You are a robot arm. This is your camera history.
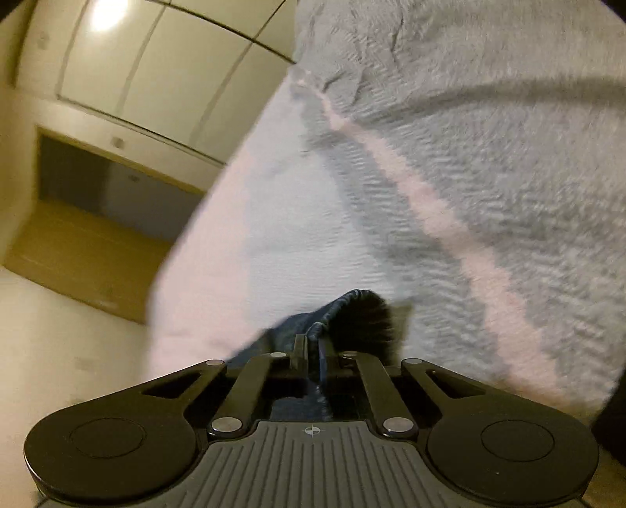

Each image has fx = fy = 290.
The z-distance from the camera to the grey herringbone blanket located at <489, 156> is sixteen centimetres.
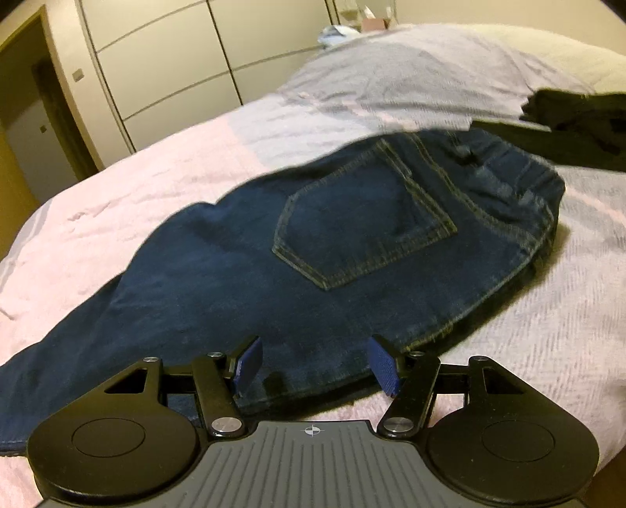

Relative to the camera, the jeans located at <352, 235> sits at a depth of twenty-three centimetres.
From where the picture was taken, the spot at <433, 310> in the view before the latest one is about seventeen centimetres away.
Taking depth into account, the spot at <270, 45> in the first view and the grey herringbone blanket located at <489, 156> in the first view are one hundred eighty-seven centimetres apart.
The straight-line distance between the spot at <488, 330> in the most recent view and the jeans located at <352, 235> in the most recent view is thirteen centimetres.
